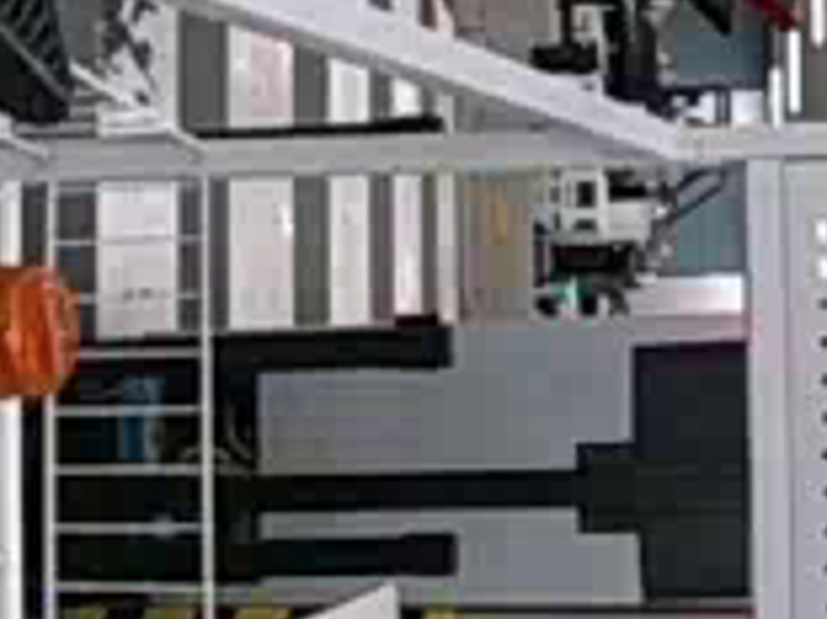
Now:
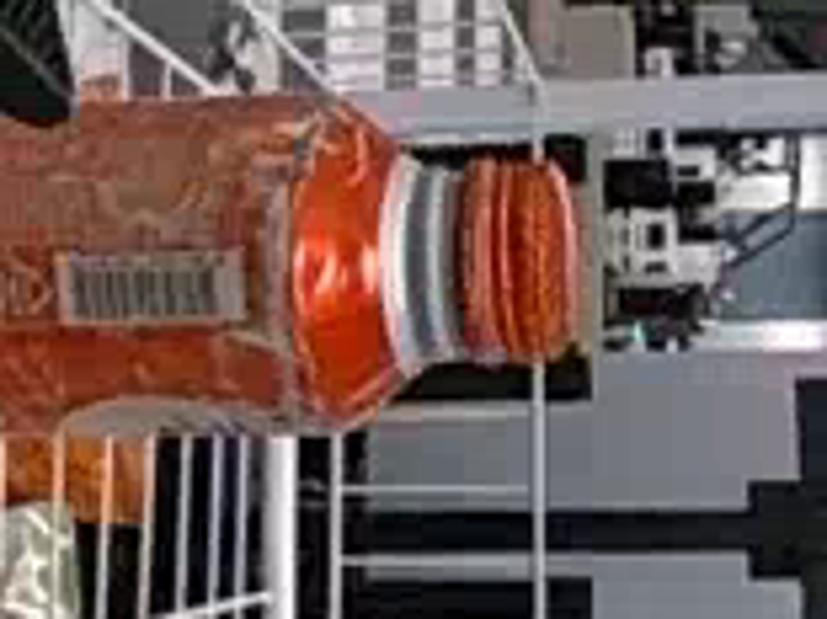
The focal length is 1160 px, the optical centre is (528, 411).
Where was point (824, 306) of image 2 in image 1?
hidden
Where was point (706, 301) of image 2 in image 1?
[642, 257]
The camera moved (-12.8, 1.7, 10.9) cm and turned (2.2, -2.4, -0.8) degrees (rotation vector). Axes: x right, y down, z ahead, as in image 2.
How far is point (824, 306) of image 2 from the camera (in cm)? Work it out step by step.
Match in image 1: hidden, so can't triangulate
Depth: about 784.7 cm
